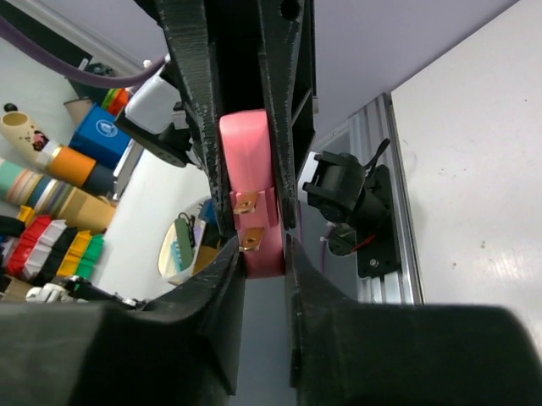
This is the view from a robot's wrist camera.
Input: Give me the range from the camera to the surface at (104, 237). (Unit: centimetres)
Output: The camera is separated from the surface at (104, 237) by 253 cm.
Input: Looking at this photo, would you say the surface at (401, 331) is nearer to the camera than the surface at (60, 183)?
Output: yes
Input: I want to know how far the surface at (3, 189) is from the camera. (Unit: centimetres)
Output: The surface at (3, 189) is at a depth of 215 cm.
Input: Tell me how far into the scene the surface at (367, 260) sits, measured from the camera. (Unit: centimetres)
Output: Seen from the camera, the surface at (367, 260) lies at a depth of 51 cm.
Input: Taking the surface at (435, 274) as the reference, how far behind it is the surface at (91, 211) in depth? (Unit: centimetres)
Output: The range offset of the surface at (91, 211) beyond the surface at (435, 274) is 200 cm.
